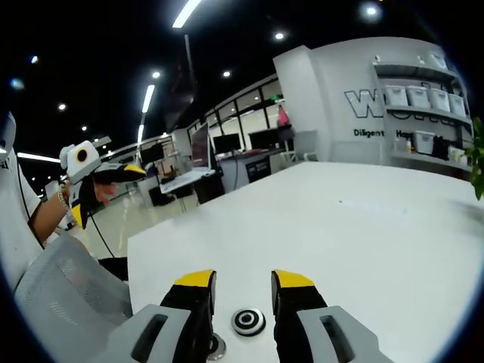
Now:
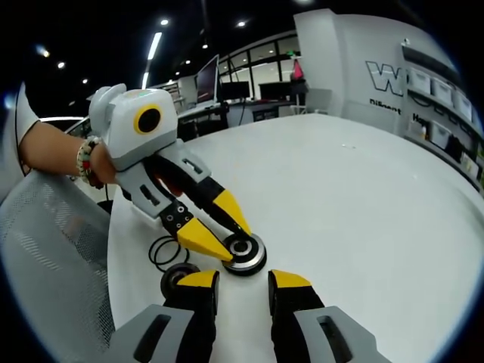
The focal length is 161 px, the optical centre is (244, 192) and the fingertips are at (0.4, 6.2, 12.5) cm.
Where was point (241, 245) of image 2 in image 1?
[247, 317]
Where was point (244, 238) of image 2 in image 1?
[248, 312]
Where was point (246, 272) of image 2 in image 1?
[251, 334]
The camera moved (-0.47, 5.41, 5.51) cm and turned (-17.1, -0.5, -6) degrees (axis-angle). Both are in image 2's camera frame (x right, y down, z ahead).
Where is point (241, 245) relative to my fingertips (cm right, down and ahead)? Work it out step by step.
Same point in image 1: (247, 317)
Lens distortion: too large to triangulate
Depth: about 14.0 cm
Right of the camera: about -0.2 cm
Down from the camera: about 4.8 cm
From the fingertips = (right, down, depth) - fingertips = (-0.2, 4.8, 14.0) - (0.4, 6.2, 12.5) = (-0.6, -1.4, 1.5) cm
Would closing now pinch that exact spot? maybe
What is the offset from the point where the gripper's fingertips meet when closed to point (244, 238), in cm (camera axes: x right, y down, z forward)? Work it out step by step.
Same point in image 1: (248, 312)
Lens distortion: too large to triangulate
Depth: about 14.4 cm
Right of the camera: about 0.1 cm
Down from the camera: about 4.3 cm
From the fingertips = (right, down, depth) - fingertips = (0.1, 4.3, 14.4) - (0.4, 6.2, 12.5) = (-0.3, -1.9, 1.9) cm
Would closing now pinch that exact spot? no
